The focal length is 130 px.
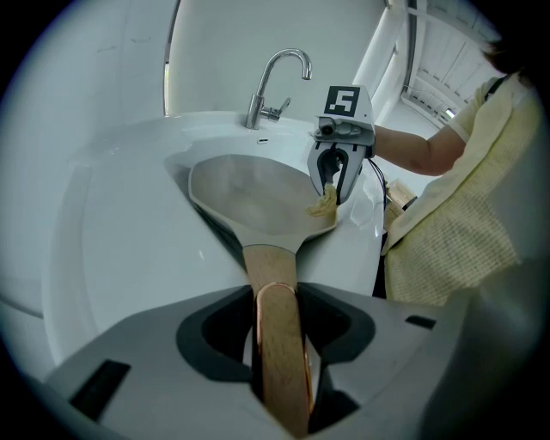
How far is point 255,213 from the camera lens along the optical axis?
286mm

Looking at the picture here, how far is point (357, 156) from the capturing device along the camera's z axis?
6.78 inches

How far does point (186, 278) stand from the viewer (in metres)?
0.096

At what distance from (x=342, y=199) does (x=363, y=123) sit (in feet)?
0.394

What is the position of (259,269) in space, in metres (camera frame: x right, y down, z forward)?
(-0.013, 0.041, 0.103)

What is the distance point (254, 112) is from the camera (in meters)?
0.325

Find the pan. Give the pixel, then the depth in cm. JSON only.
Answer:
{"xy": [249, 198], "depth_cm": 31.7}

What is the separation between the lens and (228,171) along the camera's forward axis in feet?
1.025

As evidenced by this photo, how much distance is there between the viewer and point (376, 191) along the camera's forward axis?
319mm

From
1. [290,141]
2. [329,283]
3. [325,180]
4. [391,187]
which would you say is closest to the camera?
[329,283]

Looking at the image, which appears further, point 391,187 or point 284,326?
point 391,187

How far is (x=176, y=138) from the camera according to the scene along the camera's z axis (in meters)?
0.229

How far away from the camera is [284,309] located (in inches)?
3.11

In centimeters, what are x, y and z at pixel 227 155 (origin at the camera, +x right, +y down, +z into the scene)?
(-12.5, -16.8, 30.7)

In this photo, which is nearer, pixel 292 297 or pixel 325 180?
pixel 292 297

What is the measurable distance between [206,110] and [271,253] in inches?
22.52

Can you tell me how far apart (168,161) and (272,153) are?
0.319m

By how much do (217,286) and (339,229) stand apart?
18.3 cm
